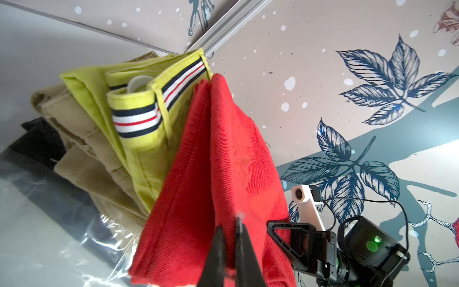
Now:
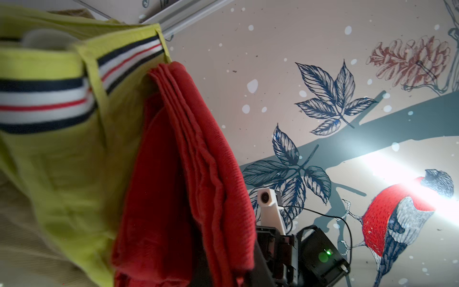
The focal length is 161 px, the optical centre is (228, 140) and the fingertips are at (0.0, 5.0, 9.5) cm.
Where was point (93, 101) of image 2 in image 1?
[160, 116]
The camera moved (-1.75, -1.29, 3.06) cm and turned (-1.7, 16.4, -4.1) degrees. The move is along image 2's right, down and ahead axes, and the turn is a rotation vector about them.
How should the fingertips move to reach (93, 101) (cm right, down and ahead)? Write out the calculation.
Same point in image 1: (160, 116)
Lens distortion: small
Without the rotation = (160, 116) rotated by (1.7, -16.4, 4.1) degrees = (98, 98)
Disparity in x = 98 − 93 = 5 px, too small to triangulate
Depth ≈ 8.2 cm
Right of the camera = (x − centre x) × depth ÷ focal length = (93 − 228) × 8.2 ÷ 161 = -6.9 cm
Down from the camera = (y − centre y) × depth ÷ focal length = (101 − 140) × 8.2 ÷ 161 = -2.0 cm
Offset = (right, down, depth) − fingertips = (-6.9, -2.0, 8.2) − (0.0, 5.0, 9.5) = (-6.9, -7.0, -1.3) cm
Would the fingertips close on that exact spot? no
